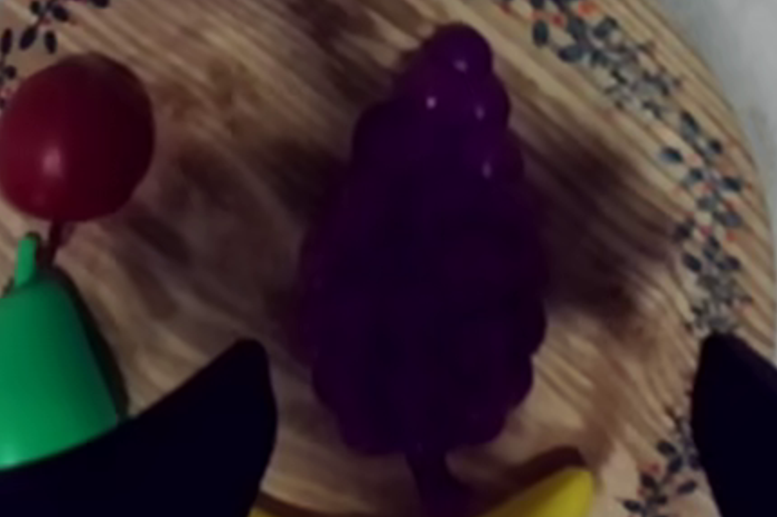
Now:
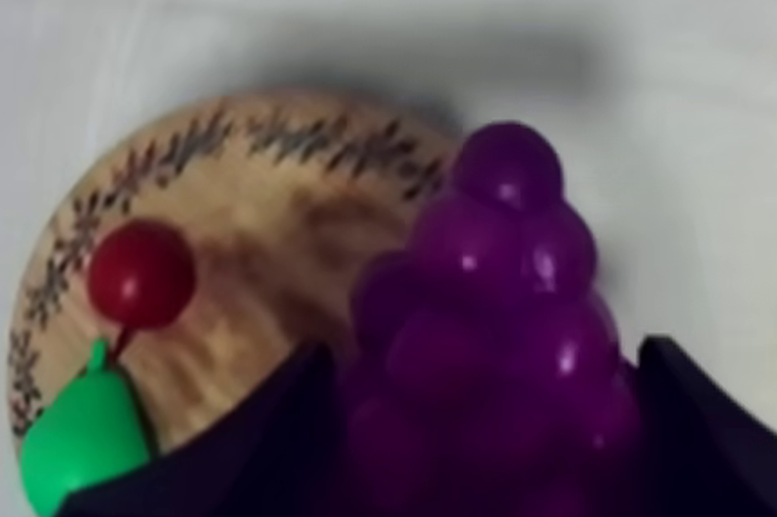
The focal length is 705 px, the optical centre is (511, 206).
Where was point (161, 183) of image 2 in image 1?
[98, 4]
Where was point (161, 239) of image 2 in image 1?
[98, 89]
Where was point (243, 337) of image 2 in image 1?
[226, 215]
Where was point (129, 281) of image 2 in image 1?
[51, 158]
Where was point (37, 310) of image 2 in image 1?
out of view
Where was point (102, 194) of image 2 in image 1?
[17, 30]
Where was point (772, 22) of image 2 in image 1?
out of view
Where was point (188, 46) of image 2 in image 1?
out of view
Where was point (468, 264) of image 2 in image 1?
moved
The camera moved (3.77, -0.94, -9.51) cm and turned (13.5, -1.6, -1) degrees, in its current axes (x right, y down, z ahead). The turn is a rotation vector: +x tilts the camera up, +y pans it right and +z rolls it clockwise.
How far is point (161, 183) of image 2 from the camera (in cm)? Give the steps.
In image 1: (98, 4)
Lens distortion: too large to triangulate
Depth ≈ 29.1 cm
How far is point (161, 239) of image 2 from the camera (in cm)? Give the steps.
In image 1: (98, 89)
Lens distortion: too large to triangulate
Depth ≈ 27.2 cm
